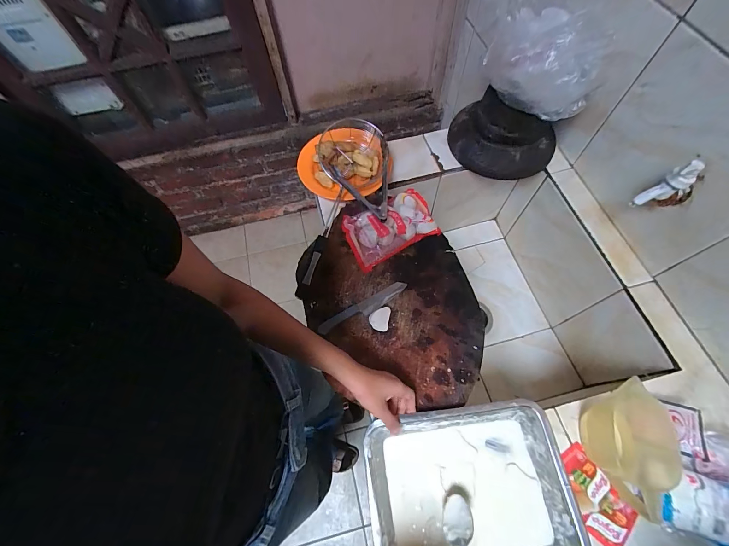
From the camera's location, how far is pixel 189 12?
93.3 cm

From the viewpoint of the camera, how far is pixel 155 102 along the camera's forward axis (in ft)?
3.459

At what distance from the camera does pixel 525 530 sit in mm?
450

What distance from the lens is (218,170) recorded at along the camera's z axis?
1260mm

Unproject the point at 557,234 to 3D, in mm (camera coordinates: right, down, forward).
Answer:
(462, -93, 758)

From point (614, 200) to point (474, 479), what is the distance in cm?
59.2

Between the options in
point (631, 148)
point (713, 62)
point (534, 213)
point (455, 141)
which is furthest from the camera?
point (534, 213)

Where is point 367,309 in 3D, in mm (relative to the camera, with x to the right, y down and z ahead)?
(5, 66, 573)

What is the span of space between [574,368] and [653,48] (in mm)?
675

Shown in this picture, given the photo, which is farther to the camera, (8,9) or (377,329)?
(8,9)

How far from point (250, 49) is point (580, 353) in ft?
4.182

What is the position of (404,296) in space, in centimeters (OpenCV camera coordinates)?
(7.5, 4.4, 59.1)

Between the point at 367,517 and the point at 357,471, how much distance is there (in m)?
0.140

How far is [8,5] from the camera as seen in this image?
0.787 metres

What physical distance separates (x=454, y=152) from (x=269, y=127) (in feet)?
2.464

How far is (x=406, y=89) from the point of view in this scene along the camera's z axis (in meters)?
1.214

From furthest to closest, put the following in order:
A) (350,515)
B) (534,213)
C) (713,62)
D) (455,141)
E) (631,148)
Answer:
(350,515) > (534,213) > (455,141) > (631,148) > (713,62)

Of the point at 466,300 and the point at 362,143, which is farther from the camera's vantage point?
the point at 362,143

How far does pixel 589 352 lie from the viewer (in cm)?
75.9

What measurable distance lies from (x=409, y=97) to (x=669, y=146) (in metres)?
0.921

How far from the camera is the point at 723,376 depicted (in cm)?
52.0

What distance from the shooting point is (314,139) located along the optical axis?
0.727 metres
